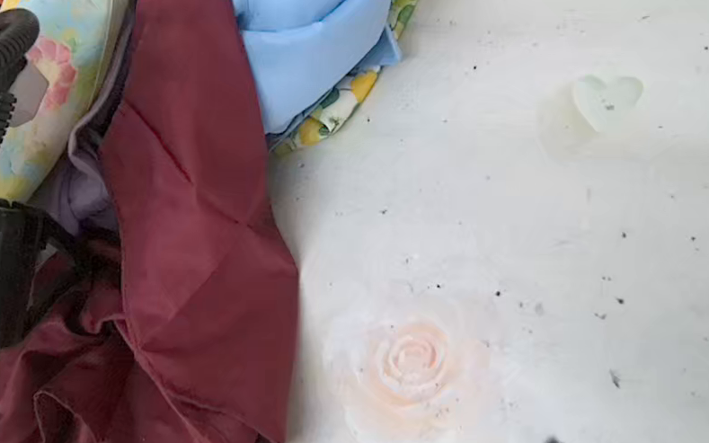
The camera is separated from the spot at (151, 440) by 34 centimetres.
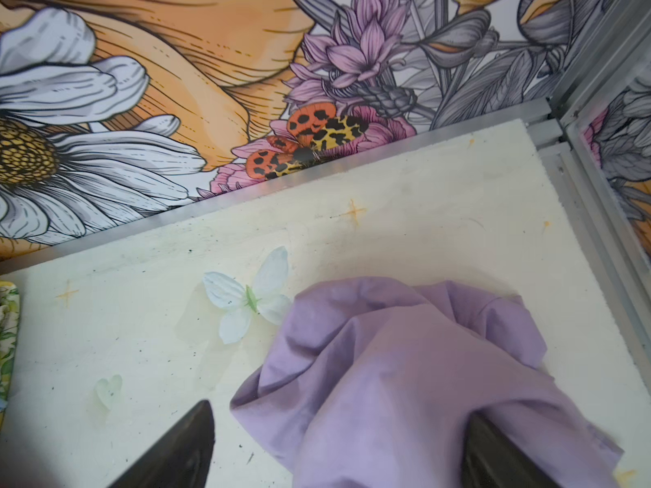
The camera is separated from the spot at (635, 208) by 28 centimetres.
